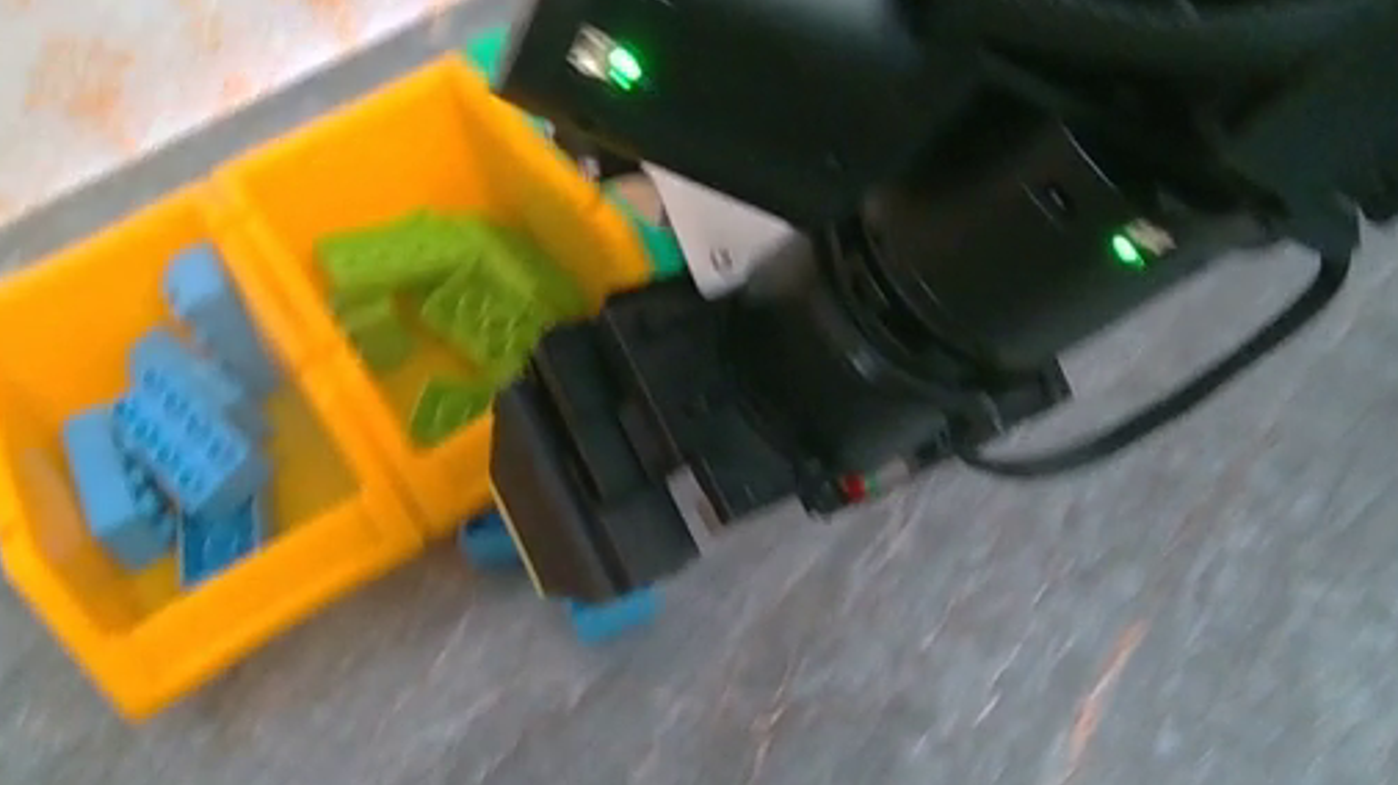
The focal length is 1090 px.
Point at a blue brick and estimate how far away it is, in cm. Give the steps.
Pixel: (128, 518)
Opposite edges: (66, 420), (154, 558)
Size in pixels = sqrt((154 - 66)^2 + (558 - 420)^2) = 164 px
Real size ≈ 6.8 cm
Depth = focal length * real size / size in pixels = 1090 * 6.8 / 164 = 45.2 cm
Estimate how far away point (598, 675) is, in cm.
39.1
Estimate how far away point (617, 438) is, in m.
0.25
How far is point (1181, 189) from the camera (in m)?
0.16
